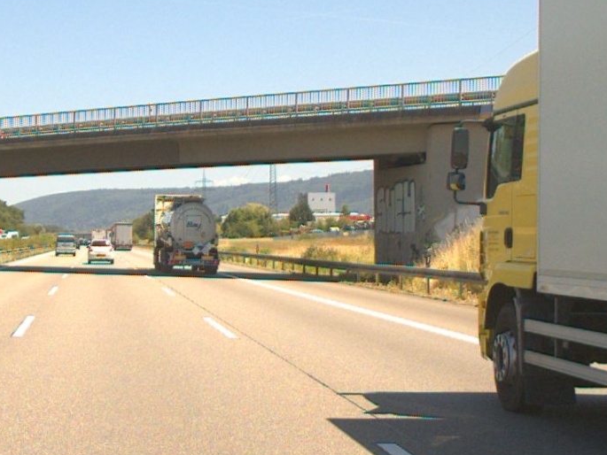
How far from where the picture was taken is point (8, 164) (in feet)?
235

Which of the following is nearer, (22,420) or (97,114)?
(22,420)

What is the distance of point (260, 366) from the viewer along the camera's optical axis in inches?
686

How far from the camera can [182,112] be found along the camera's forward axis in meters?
63.3

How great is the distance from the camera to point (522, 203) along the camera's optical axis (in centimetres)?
1353

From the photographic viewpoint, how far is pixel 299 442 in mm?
11126

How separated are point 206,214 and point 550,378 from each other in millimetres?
53458

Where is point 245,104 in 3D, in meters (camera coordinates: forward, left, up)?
(61.77, 2.51, 5.09)

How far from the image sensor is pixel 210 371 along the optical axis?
16921mm

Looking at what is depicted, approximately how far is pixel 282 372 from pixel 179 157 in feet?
162

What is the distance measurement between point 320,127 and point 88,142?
12.8 m

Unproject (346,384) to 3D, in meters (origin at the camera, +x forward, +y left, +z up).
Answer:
(15.60, -0.45, -1.62)

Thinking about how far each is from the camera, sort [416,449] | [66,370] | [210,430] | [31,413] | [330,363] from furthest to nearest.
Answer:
[330,363] > [66,370] > [31,413] > [210,430] > [416,449]

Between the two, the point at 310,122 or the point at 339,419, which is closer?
the point at 339,419

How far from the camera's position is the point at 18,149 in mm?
69114

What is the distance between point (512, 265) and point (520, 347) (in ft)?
2.41

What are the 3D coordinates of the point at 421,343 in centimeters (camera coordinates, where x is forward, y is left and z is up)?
(2214, -177, -168)

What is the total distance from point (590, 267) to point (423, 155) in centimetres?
4892

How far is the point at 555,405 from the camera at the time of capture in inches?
487

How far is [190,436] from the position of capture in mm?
11249

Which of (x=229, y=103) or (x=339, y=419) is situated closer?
(x=339, y=419)

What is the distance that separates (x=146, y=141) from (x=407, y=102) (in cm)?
1329

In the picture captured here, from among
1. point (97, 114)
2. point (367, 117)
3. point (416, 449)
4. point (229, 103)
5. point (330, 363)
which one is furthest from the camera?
point (97, 114)
